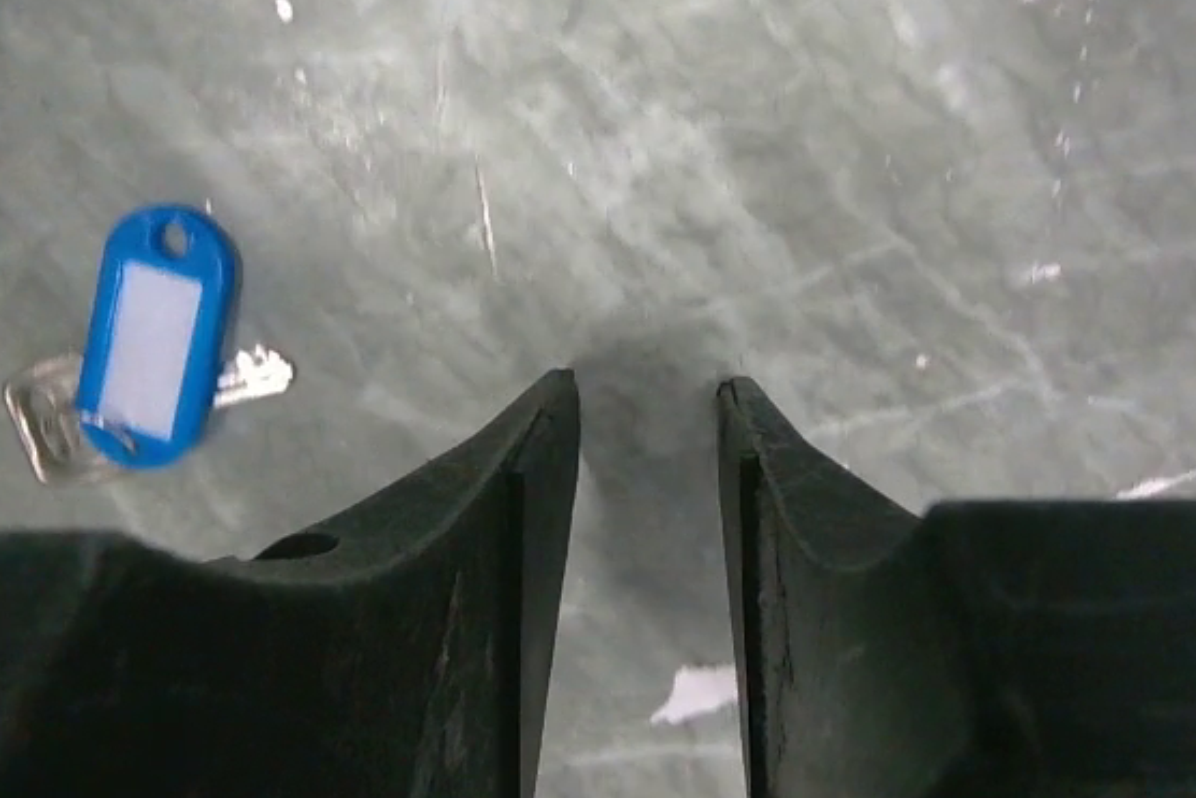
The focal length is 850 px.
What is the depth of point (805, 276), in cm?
14.7
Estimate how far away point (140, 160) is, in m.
0.144
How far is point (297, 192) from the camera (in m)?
0.145
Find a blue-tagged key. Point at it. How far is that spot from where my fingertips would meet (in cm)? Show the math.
Where the fingertips would meet: pixel (663, 382), depth ≈ 14.9 cm
Blue-tagged key: pixel (171, 272), depth ≈ 14.6 cm
Forward = object depth − fingertip depth = 14.6 − 14.9 = -0.3 cm
Right of the fingertips ≈ -8.6 cm
Down from the fingertips ≈ -1.9 cm
Total distance = √(forward² + right² + down²) = √((-0.3)² + (-8.6)² + (-1.9)²) = 8.8 cm
